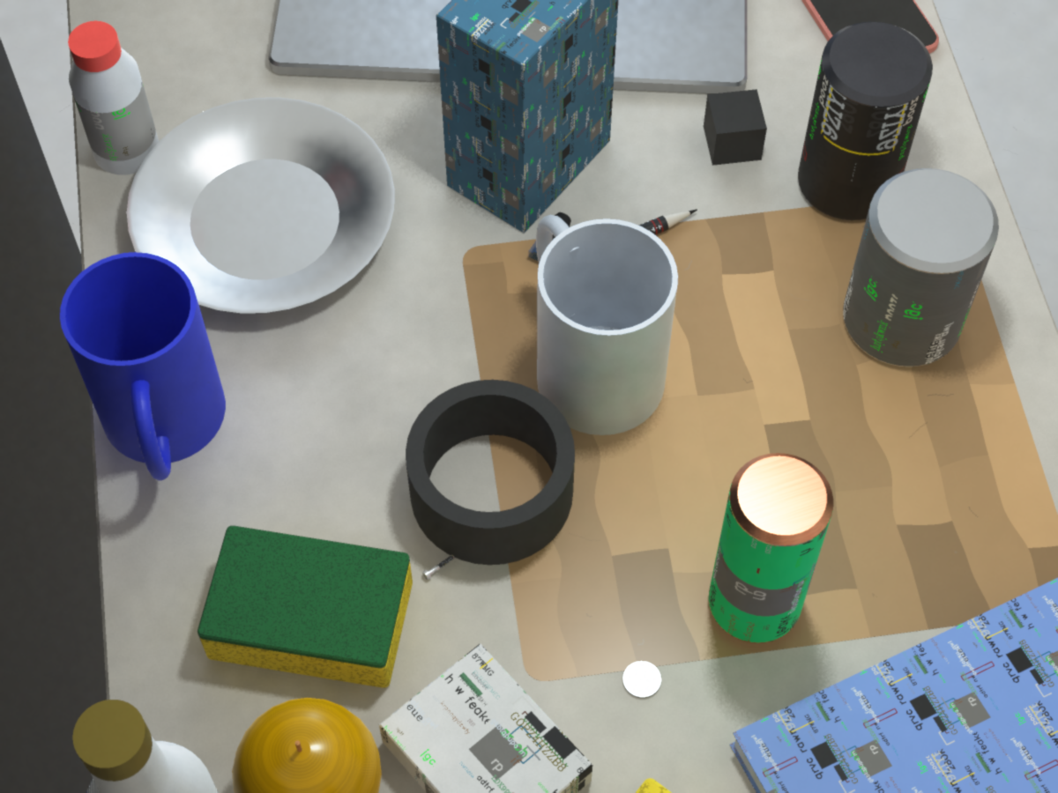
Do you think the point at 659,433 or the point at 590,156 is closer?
the point at 659,433

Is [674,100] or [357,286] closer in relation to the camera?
[357,286]

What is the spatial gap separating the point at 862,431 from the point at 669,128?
0.838ft

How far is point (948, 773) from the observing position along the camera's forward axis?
0.968 metres

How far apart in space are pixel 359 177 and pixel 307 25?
137mm

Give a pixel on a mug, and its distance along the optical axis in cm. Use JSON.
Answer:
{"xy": [159, 384], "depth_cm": 101.2}

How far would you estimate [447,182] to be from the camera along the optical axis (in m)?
1.184

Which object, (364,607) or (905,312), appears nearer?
(364,607)

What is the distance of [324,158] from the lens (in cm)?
119.0

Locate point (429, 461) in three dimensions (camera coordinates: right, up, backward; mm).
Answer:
(-58, -38, -1067)

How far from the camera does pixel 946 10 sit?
237.9cm

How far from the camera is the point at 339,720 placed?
3.074ft

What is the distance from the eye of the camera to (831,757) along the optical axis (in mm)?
972

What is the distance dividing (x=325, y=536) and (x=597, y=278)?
0.221m

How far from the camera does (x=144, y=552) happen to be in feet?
3.462

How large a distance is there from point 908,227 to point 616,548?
0.815 ft

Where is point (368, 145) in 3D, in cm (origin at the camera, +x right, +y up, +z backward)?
(-10.4, 16.3, -117.9)

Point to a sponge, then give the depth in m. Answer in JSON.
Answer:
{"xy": [306, 606], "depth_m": 0.999}

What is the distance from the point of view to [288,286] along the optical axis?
44.76 inches
